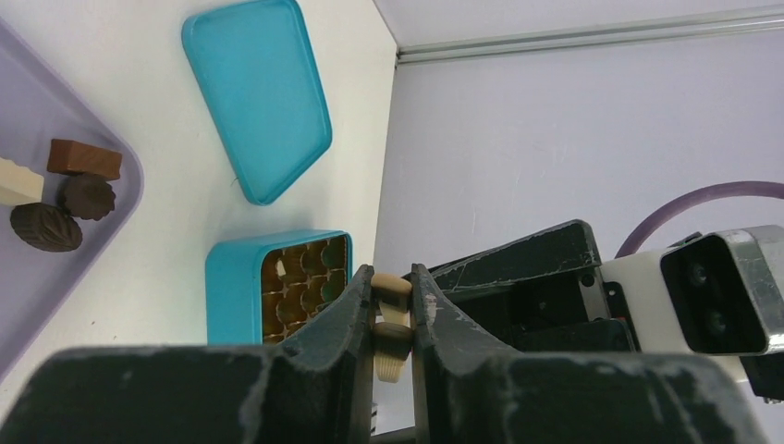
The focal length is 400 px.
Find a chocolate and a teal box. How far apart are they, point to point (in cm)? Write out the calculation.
Chocolate: at (47, 228), depth ≈ 22.8 cm
Teal box: at (235, 258), depth ≈ 35.2 cm
Difference in the image plane ≈ 6.5 cm
Depth difference = 35.2 − 22.8 = 12.4 cm
Total distance = √(difference in the image plane² + depth difference²) = √(6.5² + 12.4²) = 14.0 cm
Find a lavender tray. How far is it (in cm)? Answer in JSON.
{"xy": [44, 113], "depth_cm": 23.6}
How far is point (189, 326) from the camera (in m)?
0.346
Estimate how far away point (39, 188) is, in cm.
21.6
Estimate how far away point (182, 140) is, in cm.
33.2
